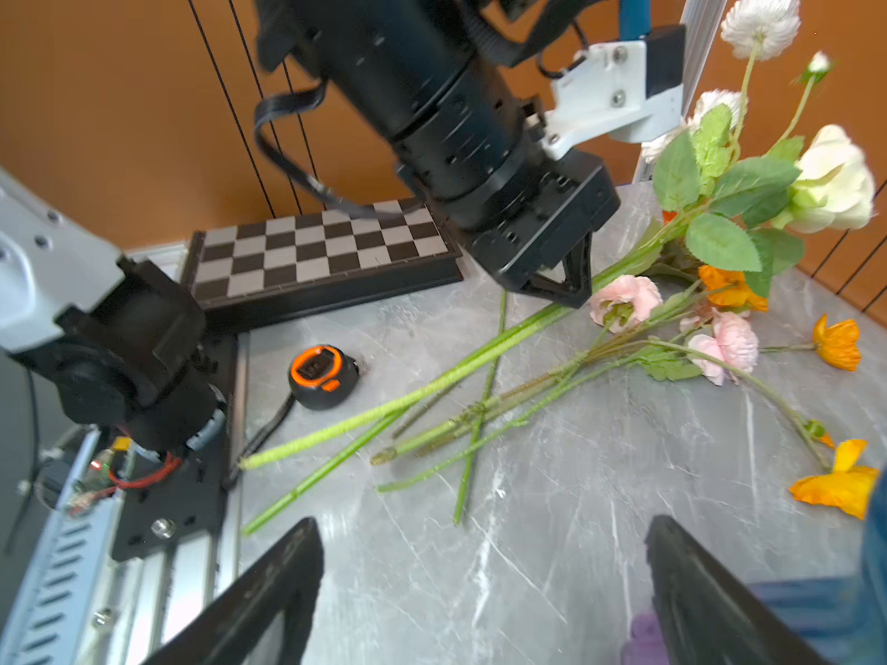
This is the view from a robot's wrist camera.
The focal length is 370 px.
**Question:** Does the end effector need a leftward or rightward shift to align with the chessboard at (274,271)?
**Answer:** Left.

**Question:** Distance from the jaw tips to the chessboard along the approach axis? Roughly is fine.
**Answer:** 36 cm.

